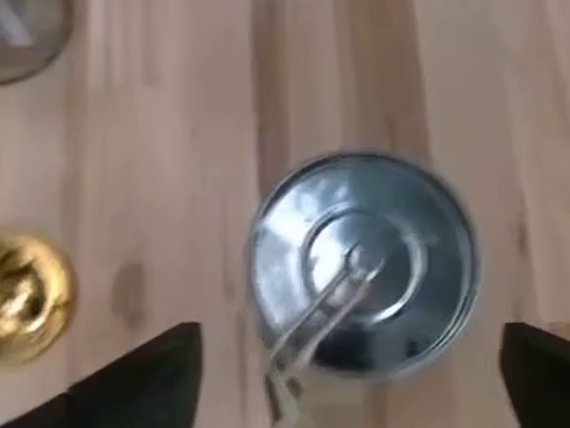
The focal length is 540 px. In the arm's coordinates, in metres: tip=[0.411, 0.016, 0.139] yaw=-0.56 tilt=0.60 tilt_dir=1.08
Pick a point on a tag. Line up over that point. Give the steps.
Tag: pixel (310, 325)
Spot straight below the gripper: (356, 357)
Offset right in the picture ≈ -0.014 m
Offset up in the picture ≈ 0.010 m
Picture right, in the arm's axes = (cos(yaw), sin(yaw)) = (cos(-0.56), sin(-0.56)) = (0.847, -0.531)
Picture up, in the arm's axes = (-sin(yaw), cos(yaw)) = (0.531, 0.847)
Move = offset right × picture right + offset up × picture up = -0.014 × (0.847, -0.531) + 0.010 × (0.531, 0.847) = (-0.007, 0.016) m
New position = tip + move = (0.411, 0.016) + (-0.007, 0.016) = (0.404, 0.032) m
Length of the move = √((-0.007)² + 0.016²) = 0.017 m
Lined up already (within 0.02 m)? 0.017 < 0.02, so yes
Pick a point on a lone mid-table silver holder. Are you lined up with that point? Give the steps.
Lone mid-table silver holder: pixel (363, 267)
Spot straight below the gripper: (356, 357)
Offset right in the picture ≈ 0.003 m
Offset up in the picture ≈ 0.028 m
Picture right, in the arm's axes = (cos(yaw), sin(yaw)) = (cos(-0.56), sin(-0.56)) = (0.847, -0.531)
Picture up, in the arm's axes = (-sin(yaw), cos(yaw)) = (0.531, 0.847)
Move = offset right × picture right + offset up × picture up = 0.003 × (0.847, -0.531) + 0.028 × (0.531, 0.847) = (0.017, 0.022) m
New position = tip + move = (0.411, 0.016) + (0.017, 0.022) = (0.428, 0.038) m
Length of the move = √(0.017² + 0.022²) = 0.028 m
Lined up (within 0.02 m)? 0.028 ≥ 0.02, so no
